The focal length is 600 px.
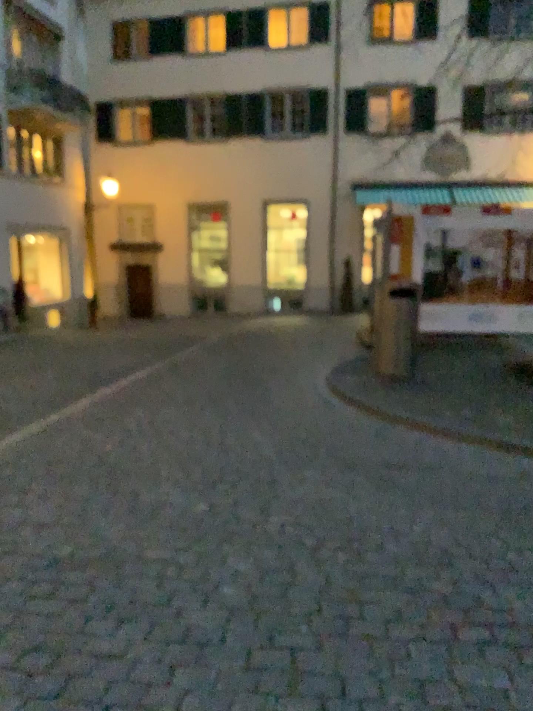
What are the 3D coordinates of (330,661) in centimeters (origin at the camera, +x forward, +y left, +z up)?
(216, -23, -112)

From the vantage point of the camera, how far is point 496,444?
185 inches

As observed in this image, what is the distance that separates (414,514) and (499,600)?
927 millimetres

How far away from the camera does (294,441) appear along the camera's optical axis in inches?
189

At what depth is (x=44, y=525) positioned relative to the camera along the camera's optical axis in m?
3.32

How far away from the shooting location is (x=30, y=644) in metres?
2.27

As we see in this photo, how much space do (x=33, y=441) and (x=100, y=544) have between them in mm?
2133

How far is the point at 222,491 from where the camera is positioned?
12.5 feet

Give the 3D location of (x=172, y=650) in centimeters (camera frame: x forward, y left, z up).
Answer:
(223, 35, -112)

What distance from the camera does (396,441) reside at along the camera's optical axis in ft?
15.8

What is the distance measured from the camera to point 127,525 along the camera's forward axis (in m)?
3.31

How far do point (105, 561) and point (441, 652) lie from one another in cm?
158

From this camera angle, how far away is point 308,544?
310 centimetres

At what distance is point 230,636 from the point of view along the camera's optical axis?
7.58 ft

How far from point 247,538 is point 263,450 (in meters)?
1.49

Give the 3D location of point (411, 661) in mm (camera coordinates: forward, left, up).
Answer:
(2172, -524, -1128)

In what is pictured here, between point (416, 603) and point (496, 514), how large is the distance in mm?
1174
